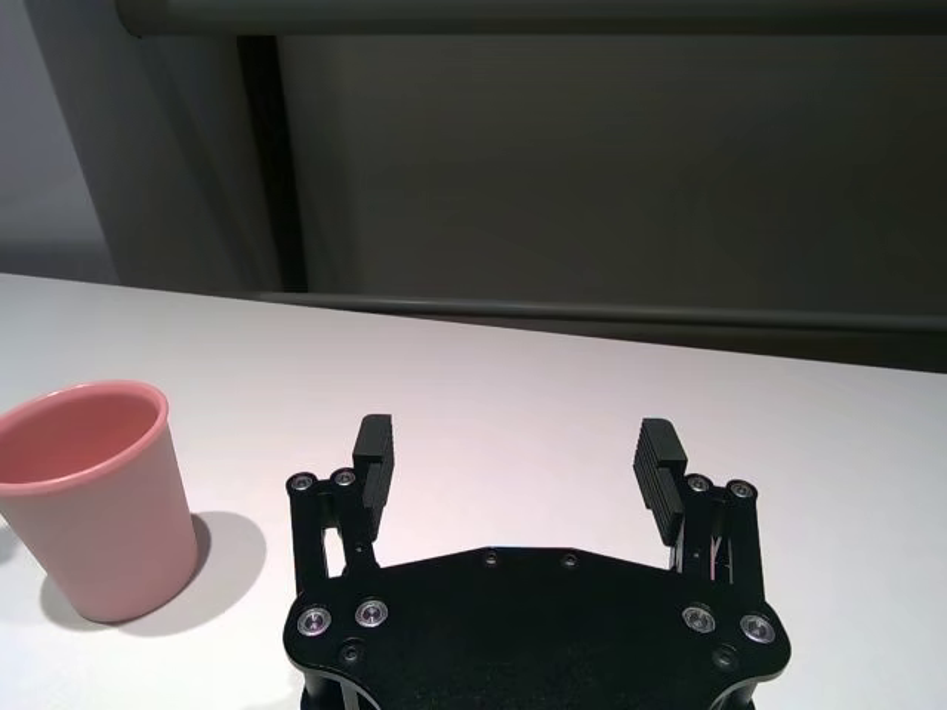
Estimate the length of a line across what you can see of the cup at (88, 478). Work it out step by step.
True size ≈ 10.1 cm
Opposite edges: (69, 389), (119, 622)
Size in the image = √((119 − 69)² + (622 − 389)²) = 238 px
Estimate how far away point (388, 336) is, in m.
0.460
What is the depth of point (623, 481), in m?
0.317
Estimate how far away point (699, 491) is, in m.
0.143
